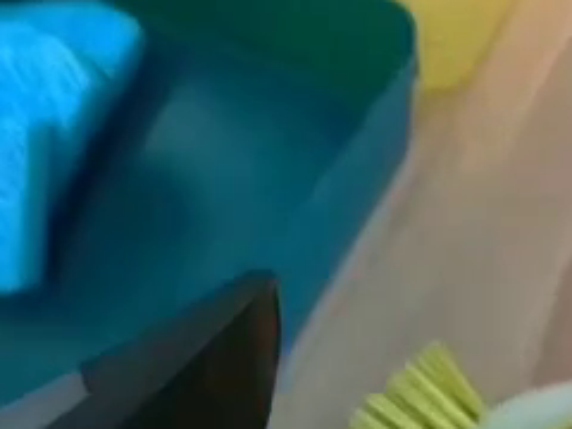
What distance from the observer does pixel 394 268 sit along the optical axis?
0.290 metres

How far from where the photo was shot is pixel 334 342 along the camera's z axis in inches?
11.13

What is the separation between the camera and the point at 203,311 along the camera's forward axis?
9.5cm

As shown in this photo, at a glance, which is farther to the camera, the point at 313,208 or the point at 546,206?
the point at 546,206

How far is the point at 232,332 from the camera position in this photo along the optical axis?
8.9cm

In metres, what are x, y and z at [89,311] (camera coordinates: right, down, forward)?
(-0.071, 0.036, 0.312)

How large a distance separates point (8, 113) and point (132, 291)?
8.1cm

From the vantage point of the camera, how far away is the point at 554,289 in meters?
0.271

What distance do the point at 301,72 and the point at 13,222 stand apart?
0.412 feet

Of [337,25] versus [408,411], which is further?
[337,25]

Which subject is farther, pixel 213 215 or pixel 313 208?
pixel 213 215

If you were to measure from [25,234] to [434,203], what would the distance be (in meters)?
0.149

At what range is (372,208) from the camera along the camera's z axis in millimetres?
297

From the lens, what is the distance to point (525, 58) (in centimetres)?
31.8

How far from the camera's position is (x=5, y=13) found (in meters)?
0.373

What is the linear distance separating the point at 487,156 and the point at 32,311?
18.4 centimetres

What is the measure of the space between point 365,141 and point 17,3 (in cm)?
22.4

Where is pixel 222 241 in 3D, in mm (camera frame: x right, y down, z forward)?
(-23, 10, 313)

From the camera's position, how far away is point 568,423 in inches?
9.19

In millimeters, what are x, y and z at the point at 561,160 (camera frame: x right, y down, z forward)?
(109, -21, 293)

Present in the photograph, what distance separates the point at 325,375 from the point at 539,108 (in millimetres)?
137
